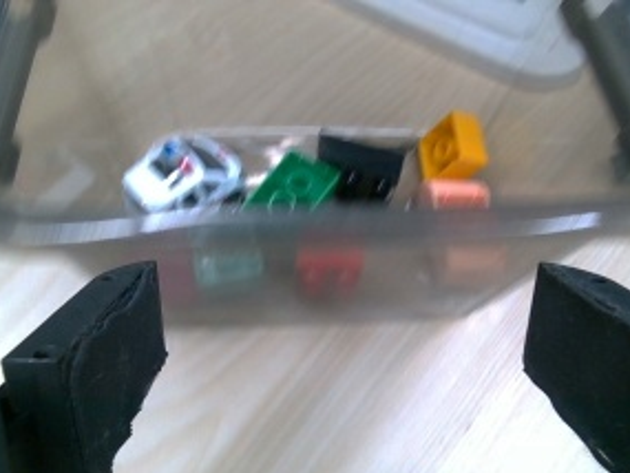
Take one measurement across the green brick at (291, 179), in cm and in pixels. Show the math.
True size ≈ 3.9 cm
Endpoints: (266, 179), (339, 179)
Apparent size = 339 - 266 = 73 px
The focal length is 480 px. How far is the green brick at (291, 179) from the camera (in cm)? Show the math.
Depth = focal length × true size / apparent size = 480 × 3.9 / 73 = 25.6 cm
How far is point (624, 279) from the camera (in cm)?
27.1
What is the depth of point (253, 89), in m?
0.321
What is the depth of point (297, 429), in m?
0.228
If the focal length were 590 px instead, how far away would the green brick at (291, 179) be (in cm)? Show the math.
Depth = focal length × true size / apparent size = 590 × 3.9 / 73 = 31.5 cm
